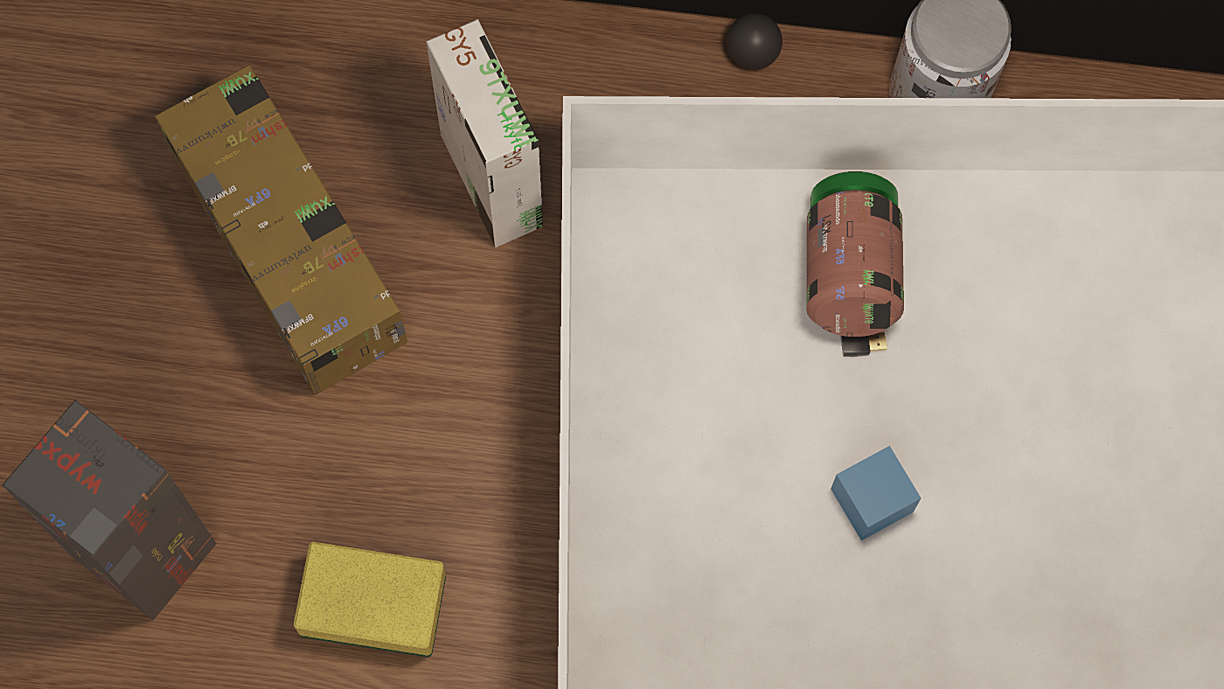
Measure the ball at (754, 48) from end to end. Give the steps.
Actual size ≈ 3.9 cm
Opposite edges: (754, 13), (754, 69)
Size in pixels = 69 - 13 = 56 px
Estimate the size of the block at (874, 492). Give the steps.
Actual size ≈ 4.7 cm
Opposite edges: (844, 511), (906, 474)
Size in pixels = √((906 - 844)² + (511 - 474)²) = 72 px
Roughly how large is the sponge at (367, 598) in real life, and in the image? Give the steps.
Actual size ≈ 9.1 cm
Opposite edges: (301, 588), (439, 610)
Size in pixels = √((439 - 301)² + (610 - 588)²) = 140 px
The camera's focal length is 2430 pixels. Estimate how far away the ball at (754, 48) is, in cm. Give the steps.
Distance from the camera = focal length · actual size / size in pixels = 2430 · 3.9 / 56 = 169.2 cm
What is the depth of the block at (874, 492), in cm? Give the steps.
Distance from the camera = focal length · actual size / size in pixels = 2430 · 4.7 / 72 = 158.6 cm
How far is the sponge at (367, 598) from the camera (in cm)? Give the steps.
Distance from the camera = focal length · actual size / size in pixels = 2430 · 9.1 / 140 = 157.9 cm
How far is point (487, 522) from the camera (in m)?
1.63
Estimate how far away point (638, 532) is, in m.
1.63
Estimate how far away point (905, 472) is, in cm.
160.1
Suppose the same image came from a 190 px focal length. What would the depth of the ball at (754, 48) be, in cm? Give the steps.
Distance from the camera = focal length · actual size / size in pixels = 190 · 3.9 / 56 = 13.2 cm
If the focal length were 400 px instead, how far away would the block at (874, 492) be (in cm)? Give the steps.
Distance from the camera = focal length · actual size / size in pixels = 400 · 4.7 / 72 = 26.1 cm
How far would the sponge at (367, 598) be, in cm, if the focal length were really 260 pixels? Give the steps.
Distance from the camera = focal length · actual size / size in pixels = 260 · 9.1 / 140 = 16.9 cm
